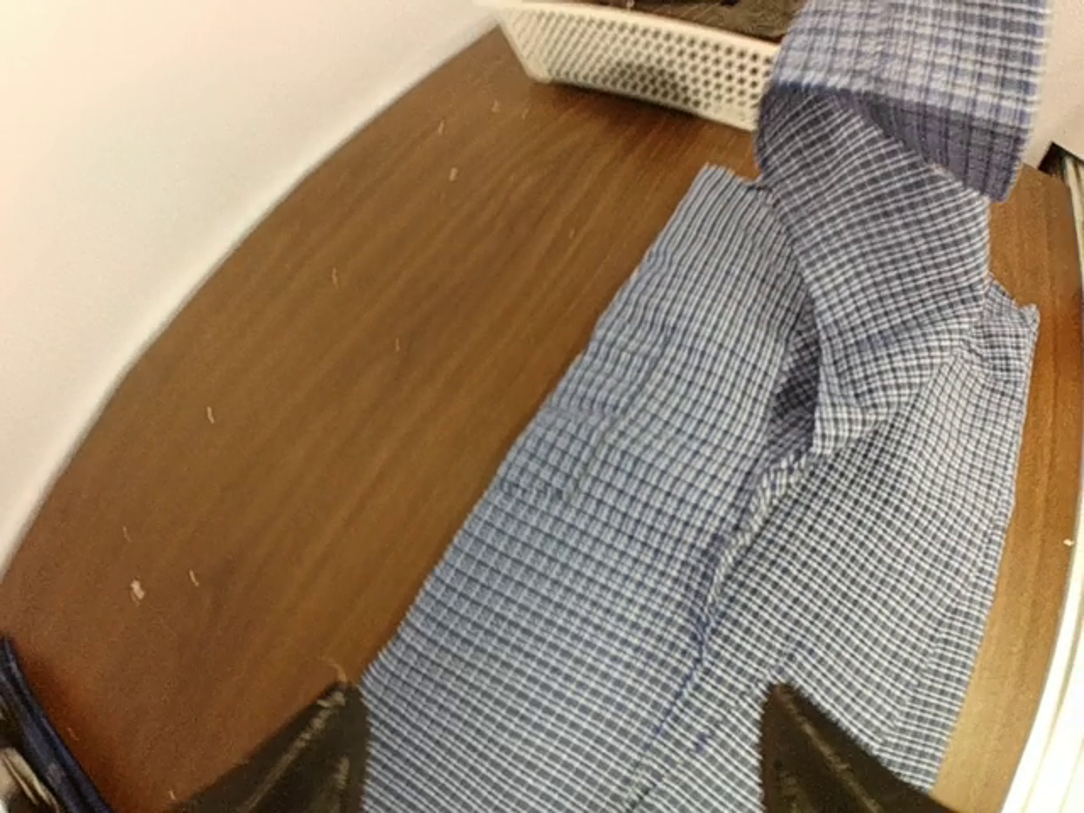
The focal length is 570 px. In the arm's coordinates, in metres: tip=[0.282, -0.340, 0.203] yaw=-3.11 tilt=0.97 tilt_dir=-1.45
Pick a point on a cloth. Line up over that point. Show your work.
Cloth: pixel (754, 495)
Where the gripper would land: (609, 727)
Error right in the image ≈ 0.075 m
Error up in the image ≈ 0.107 m
Image right, in the arm's axes = (cos(yaw), sin(yaw)) = (cos(-3.11), sin(-3.11)) = (-1.000, -0.032)
Image up, in the arm's axes = (-sin(yaw), cos(yaw)) = (0.032, -1.000)
Move = error right × image right + error up × image up = 0.075 × (-1.000, -0.032) + 0.107 × (0.032, -1.000) = (-0.072, -0.109) m
Target = tip + move = (0.282, -0.340) + (-0.072, -0.109) = (0.210, -0.449) m
Distance to move = √((-0.072)² + (-0.109)²) = 0.131 m
Already lined up (within 0.02 m)? 0.131 ≥ 0.02, so no
